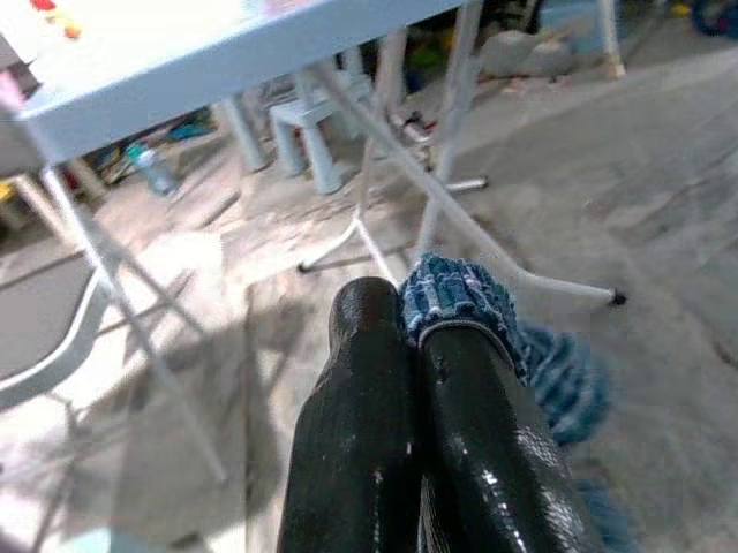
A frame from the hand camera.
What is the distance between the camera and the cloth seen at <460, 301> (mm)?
The camera is 79 mm from the cloth seen at <460, 301>.
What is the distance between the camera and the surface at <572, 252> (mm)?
The camera is 1073 mm from the surface at <572, 252>.
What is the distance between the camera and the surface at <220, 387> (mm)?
The camera is 1065 mm from the surface at <220, 387>.
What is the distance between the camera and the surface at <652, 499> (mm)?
The camera is 699 mm from the surface at <652, 499>.
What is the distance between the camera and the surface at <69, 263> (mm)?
The camera is 843 mm from the surface at <69, 263>.
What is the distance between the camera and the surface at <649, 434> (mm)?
The camera is 772 mm from the surface at <649, 434>.
